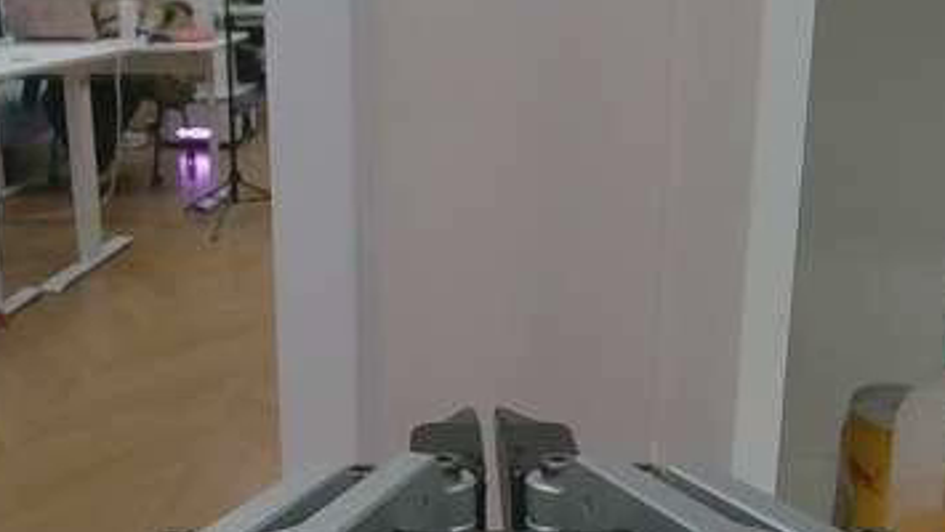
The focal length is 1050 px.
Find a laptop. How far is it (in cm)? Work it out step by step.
Location: (38, 11)
Opposite edges: (3, 11), (91, 11)
Size in pixels = 91 - 3 = 88 px
Actual size: about 33.8 cm
Depth = focal length * actual size / size in pixels = 1050 * 33.8 / 88 = 403.3 cm
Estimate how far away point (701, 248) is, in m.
0.58
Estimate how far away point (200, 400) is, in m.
2.47
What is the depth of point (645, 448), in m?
0.69
